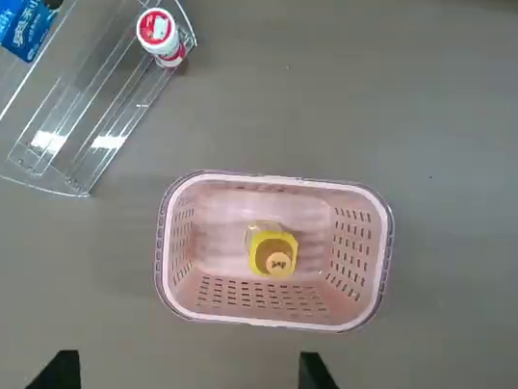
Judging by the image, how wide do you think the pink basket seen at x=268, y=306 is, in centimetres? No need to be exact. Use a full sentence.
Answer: The true width of the pink basket seen at x=268, y=306 is 20 centimetres.
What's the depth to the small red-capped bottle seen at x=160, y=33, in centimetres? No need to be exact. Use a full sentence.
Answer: The small red-capped bottle seen at x=160, y=33 is at a depth of 50 centimetres.
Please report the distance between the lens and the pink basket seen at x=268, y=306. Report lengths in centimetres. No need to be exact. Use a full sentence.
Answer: The pink basket seen at x=268, y=306 has a depth from the camera of 55 centimetres.
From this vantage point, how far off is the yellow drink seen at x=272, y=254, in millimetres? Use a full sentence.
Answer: From the viewpoint of this photo, the yellow drink seen at x=272, y=254 is 433 millimetres away.
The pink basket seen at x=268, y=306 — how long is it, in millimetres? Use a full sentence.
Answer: In the real world, the longest dimension of the pink basket seen at x=268, y=306 is about 300 millimetres.
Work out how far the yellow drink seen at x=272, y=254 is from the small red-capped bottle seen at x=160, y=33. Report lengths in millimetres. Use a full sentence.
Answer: The segment joining the yellow drink seen at x=272, y=254 and the small red-capped bottle seen at x=160, y=33 has a length of 334 millimetres.
